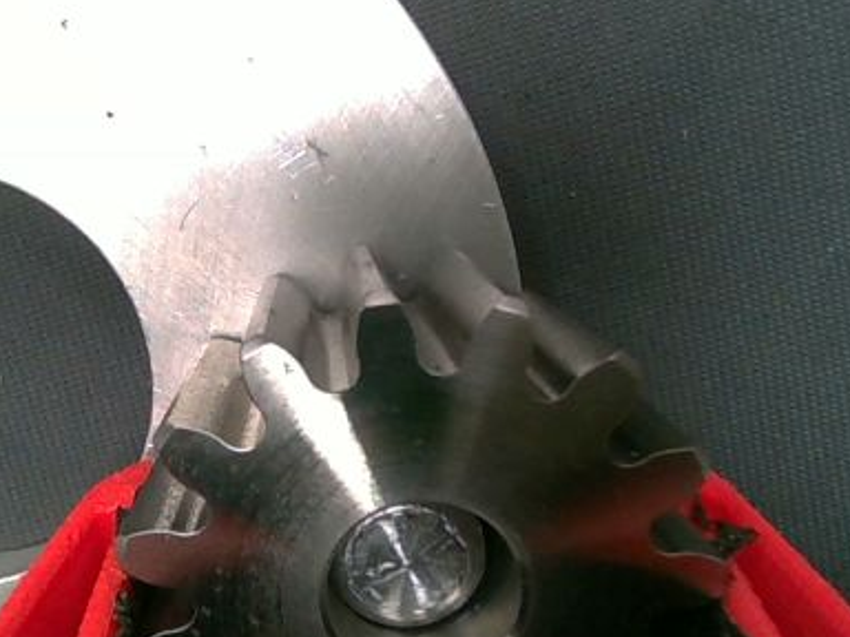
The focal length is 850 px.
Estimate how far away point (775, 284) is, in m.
0.10
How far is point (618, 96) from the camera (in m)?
0.10
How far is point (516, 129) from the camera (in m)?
0.10
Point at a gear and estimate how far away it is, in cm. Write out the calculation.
Location: (344, 447)
Edge pixels: (125, 527), (696, 527)
Size in pixels = 696 - 125 = 571 px
Actual size: about 4.8 cm
Distance = focal length * actual size / size in pixels = 850 * 4.8 / 571 = 7.1 cm
